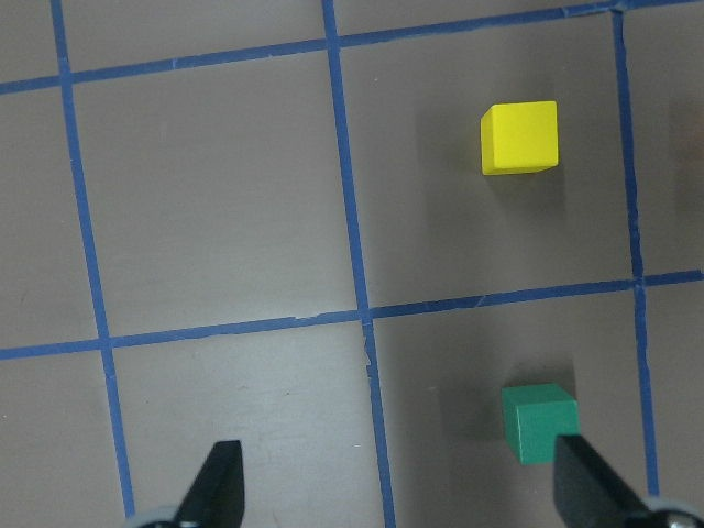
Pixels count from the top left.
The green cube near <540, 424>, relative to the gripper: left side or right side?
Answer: right
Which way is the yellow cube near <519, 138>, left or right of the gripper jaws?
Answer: right
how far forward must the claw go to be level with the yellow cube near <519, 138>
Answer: 24.9cm
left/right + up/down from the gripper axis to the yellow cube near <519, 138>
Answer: right: 11.2cm, then up: 12.9cm
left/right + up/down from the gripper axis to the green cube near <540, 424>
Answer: right: 13.4cm, then down: 9.6cm
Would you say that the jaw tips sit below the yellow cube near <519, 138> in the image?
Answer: yes
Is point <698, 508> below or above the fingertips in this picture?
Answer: below
